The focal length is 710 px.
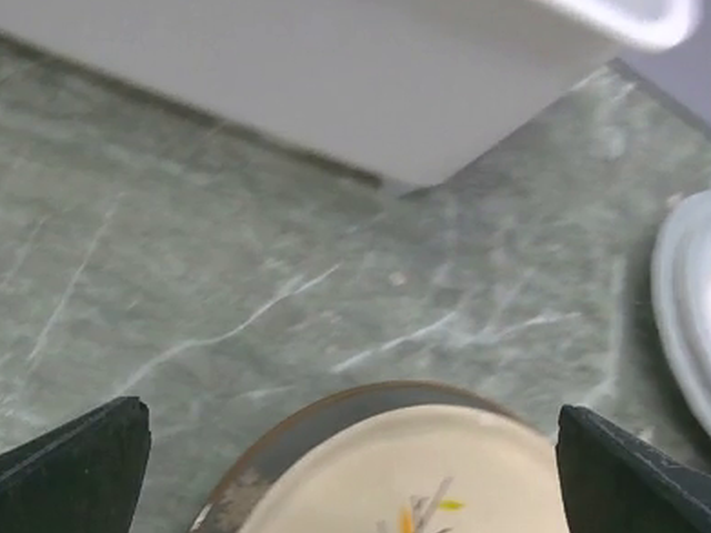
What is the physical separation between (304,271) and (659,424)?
23.6 centimetres

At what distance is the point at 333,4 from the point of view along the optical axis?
269mm

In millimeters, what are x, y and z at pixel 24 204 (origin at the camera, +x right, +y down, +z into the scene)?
(-142, -26, 312)

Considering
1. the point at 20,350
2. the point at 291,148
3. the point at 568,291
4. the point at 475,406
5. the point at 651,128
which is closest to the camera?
the point at 20,350

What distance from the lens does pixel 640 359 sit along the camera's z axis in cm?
43.2

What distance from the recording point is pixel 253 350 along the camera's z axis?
327mm

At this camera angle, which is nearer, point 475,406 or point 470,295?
point 475,406

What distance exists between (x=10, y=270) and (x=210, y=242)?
0.09 meters

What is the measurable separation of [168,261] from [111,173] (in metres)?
0.05

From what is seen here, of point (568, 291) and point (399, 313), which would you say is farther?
point (568, 291)

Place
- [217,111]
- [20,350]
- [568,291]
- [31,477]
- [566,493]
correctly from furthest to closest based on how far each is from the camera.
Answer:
1. [568,291]
2. [217,111]
3. [20,350]
4. [566,493]
5. [31,477]

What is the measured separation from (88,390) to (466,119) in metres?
0.20

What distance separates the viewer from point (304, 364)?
335 millimetres

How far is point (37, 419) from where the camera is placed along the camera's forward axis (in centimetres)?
27.6

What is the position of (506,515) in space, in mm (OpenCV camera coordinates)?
(64, 105, 291)

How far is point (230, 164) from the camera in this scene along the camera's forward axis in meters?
0.37

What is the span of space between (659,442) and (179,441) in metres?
0.28

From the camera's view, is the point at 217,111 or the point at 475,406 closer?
the point at 475,406

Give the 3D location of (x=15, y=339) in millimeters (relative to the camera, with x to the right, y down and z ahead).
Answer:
(-136, 29, 286)

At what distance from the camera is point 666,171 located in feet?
1.73

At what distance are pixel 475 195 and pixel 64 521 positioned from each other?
1.154ft

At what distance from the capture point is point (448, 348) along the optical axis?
374mm

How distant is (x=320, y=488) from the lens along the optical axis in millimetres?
262
